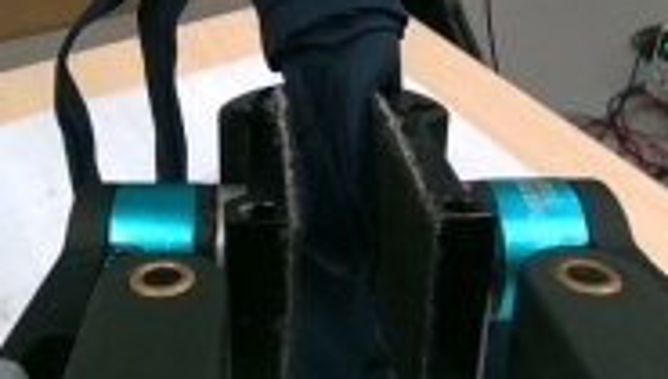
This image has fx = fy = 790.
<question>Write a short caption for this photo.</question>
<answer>Navy fabric between gripper jaws</answer>
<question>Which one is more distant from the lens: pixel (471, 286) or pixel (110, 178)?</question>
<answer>It's pixel (110, 178).</answer>
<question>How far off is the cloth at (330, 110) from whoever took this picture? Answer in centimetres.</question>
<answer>That's 8.8 centimetres.</answer>
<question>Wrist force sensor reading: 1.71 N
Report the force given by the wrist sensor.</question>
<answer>The wrist force sensor reads 1.71 N.</answer>
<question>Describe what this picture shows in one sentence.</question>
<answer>A dark navy piece of fabric hangs between the two black jaws of a robot gripper, above a light wooden table with a white surface on it.</answer>
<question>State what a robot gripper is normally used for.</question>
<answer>It is used to grasp and hold objects.</answer>
